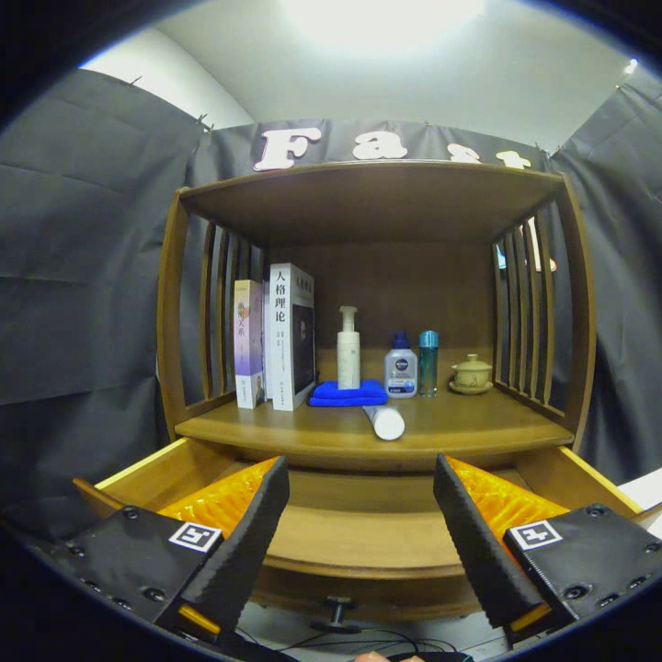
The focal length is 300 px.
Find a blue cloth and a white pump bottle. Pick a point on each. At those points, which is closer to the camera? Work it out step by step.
Blue cloth: pixel (327, 396), depth ≈ 49.7 cm
White pump bottle: pixel (348, 336), depth ≈ 55.9 cm
Compare the depths: 49.7 < 55.9
Closer to the camera: blue cloth
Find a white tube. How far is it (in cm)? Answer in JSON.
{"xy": [384, 416], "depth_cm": 34.0}
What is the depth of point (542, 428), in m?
0.330
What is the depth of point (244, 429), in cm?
36.3
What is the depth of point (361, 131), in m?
1.077
